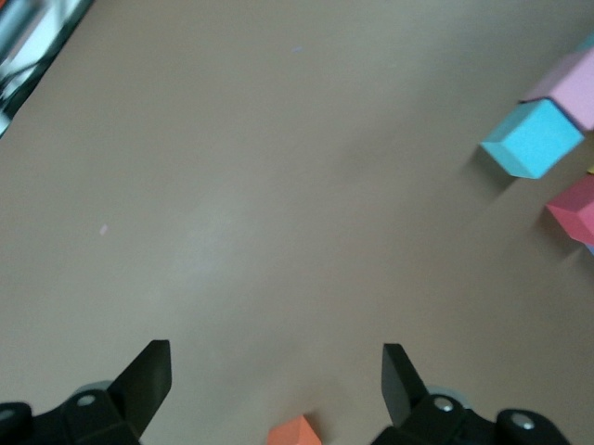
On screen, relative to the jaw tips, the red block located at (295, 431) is lower.
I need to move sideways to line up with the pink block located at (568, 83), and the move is 11.3 inches to the right.
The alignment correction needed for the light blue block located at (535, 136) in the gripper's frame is 10.2 inches to the right and 5.4 inches up.
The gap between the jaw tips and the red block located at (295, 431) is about 16.9 inches.
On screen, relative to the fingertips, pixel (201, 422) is lower.
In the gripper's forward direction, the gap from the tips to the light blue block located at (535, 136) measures 9.0 inches.
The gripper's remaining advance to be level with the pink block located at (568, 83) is 8.7 inches.
